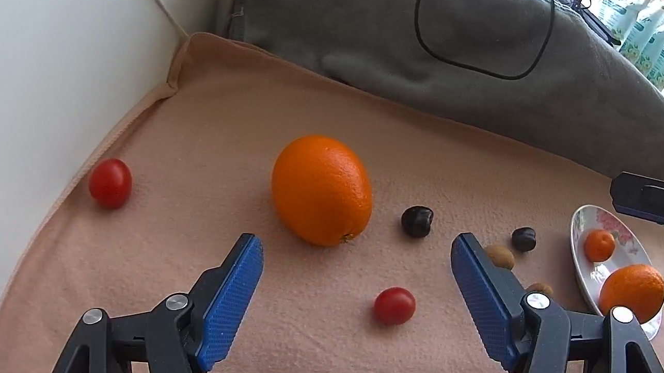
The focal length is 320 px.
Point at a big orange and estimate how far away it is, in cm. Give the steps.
Pixel: (321, 194)
Edge pixels: (301, 137), (339, 243)
Apparent size = √((339 - 301)² + (243 - 137)²) = 113 px
True size ≈ 7.0 cm
Distance from the camera = focal length × true size / apparent size = 320 × 7.0 / 113 = 19.8 cm
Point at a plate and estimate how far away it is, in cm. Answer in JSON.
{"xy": [588, 217], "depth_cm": 28.8}
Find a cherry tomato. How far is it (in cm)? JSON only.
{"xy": [109, 182], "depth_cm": 15.9}
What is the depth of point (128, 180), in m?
0.17
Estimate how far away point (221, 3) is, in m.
0.31
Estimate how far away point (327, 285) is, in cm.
18.4
